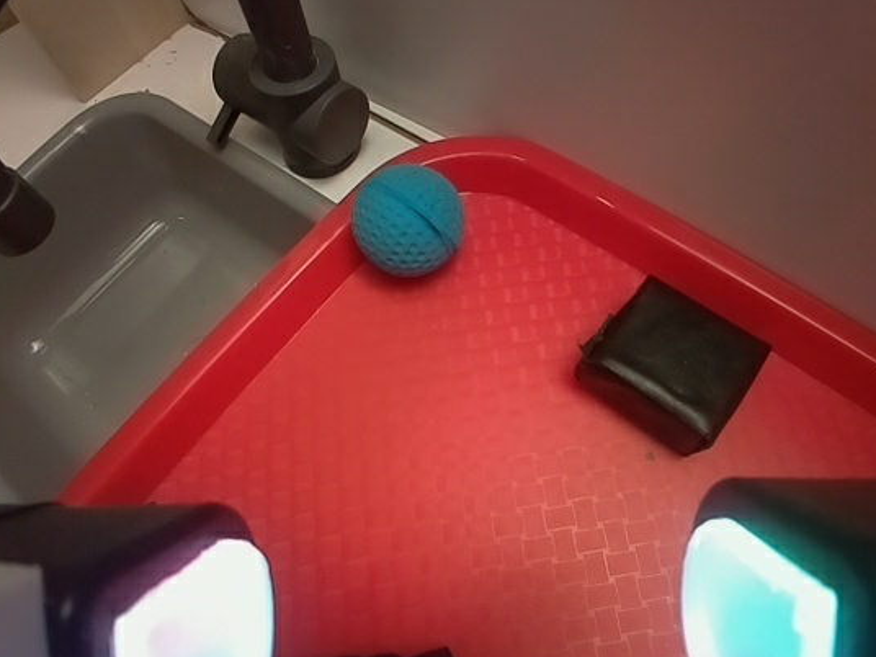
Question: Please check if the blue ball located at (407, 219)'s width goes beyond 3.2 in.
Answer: no

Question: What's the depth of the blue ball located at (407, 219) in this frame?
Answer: 18 cm, roughly.

